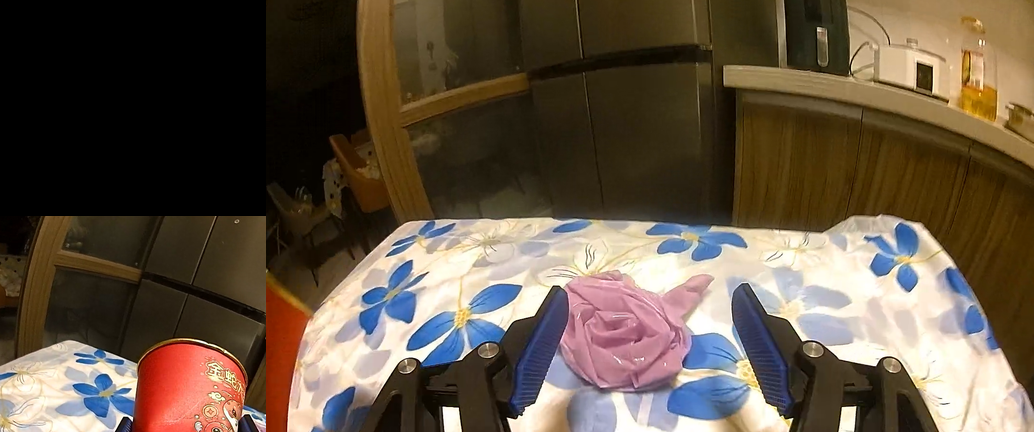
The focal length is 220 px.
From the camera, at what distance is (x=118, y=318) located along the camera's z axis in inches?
52.61

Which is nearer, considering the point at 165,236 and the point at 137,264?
the point at 165,236

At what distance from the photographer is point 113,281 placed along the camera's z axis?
1217 millimetres

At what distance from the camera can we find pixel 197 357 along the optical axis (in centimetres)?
12.0

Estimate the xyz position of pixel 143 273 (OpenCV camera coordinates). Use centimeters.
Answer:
(4.9, -29.0, 122.7)

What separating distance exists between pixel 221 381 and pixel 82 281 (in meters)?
1.067

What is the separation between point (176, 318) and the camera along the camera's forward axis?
997 millimetres

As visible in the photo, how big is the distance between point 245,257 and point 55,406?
2.710 ft

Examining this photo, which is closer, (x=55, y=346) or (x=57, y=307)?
(x=55, y=346)

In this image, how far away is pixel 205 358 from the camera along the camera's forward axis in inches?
4.70

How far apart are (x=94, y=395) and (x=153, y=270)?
3.108ft

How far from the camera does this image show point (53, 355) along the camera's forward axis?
40.2cm

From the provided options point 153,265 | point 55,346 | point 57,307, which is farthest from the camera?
point 153,265

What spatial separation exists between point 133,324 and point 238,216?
2.573 ft

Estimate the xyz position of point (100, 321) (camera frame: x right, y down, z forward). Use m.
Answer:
(-0.189, -0.021, 1.274)

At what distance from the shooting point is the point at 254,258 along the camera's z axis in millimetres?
729

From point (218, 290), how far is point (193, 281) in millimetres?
133

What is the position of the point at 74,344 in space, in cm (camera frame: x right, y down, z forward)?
(-13.6, 4.2, 48.4)

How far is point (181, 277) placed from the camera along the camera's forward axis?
3.261 ft

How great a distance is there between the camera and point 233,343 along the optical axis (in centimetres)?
77.8

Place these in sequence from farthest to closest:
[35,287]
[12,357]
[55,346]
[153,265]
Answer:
[12,357] → [153,265] → [35,287] → [55,346]

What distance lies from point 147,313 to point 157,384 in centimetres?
104.8

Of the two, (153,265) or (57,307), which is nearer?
(57,307)
